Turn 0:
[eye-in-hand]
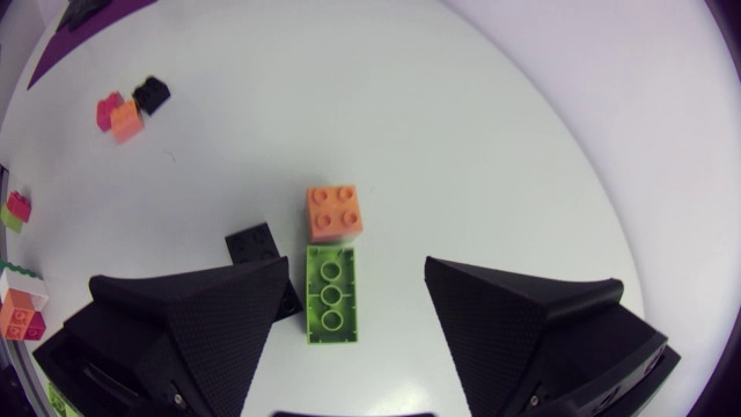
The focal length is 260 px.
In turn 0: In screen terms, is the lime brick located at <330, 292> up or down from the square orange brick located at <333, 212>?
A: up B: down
B
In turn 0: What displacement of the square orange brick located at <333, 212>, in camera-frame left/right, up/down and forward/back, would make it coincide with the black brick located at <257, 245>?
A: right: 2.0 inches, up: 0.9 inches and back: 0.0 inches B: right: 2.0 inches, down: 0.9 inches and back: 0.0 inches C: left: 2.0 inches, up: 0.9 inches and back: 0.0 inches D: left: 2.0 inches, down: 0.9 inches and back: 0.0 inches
D
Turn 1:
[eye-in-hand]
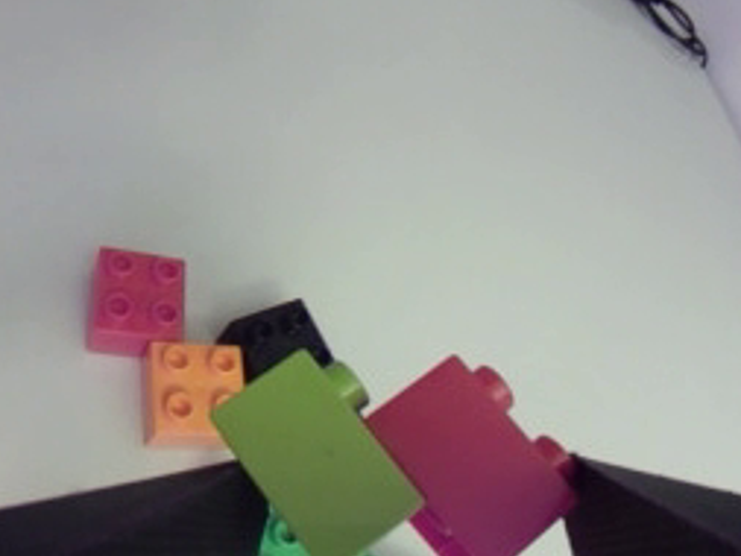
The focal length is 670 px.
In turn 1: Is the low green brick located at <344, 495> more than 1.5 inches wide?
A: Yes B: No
B
